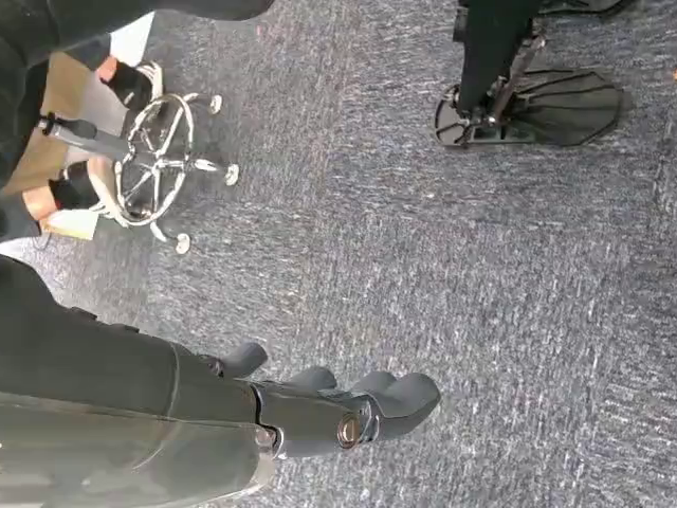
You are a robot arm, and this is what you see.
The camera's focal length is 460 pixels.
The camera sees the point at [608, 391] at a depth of 65.9 cm.
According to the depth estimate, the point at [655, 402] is 62.9 cm from the camera.
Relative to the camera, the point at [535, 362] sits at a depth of 71.7 cm.
